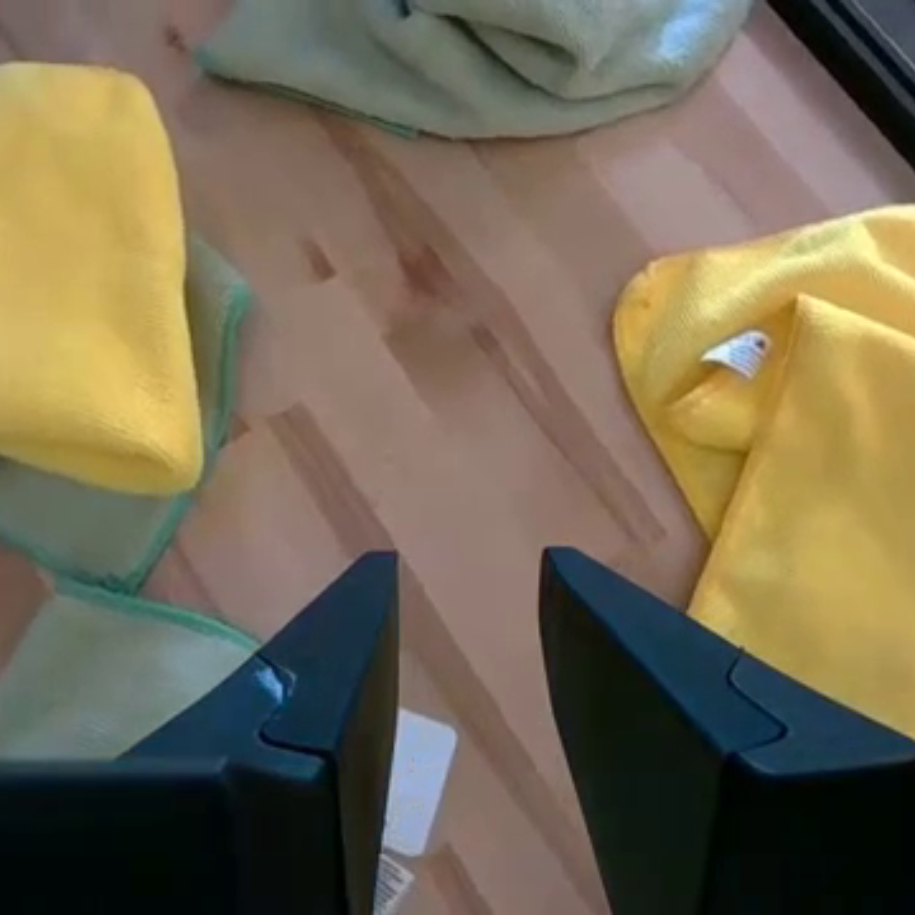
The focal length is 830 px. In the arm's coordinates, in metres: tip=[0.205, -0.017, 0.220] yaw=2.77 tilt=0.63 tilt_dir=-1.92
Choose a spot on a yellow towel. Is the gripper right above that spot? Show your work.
Yellow towel: at (898, 458)
Spot straight below the gripper: (447, 652)
Gap right in the image: about 0.181 m
Gap up in the image: about 0.074 m
Image right, in the arm's axes = (cos(yaw), sin(yaw)) = (cos(2.77), sin(2.77)) = (-0.932, 0.363)
Image up, in the arm's axes = (-sin(yaw), cos(yaw)) = (-0.363, -0.932)
Move = gap right * image right + gap up * image up = 0.181 * (-0.932, 0.363) + 0.074 * (-0.363, -0.932) = (-0.196, -0.003) m
Goal = tip + move = (0.205, -0.017) + (-0.196, -0.003) = (0.009, -0.020) m
Length of the move = sqrt((-0.196)^2 + (-0.003)^2) = 0.196 m
Lined up (within 0.02 m)? 0.196 >= 0.02, so no
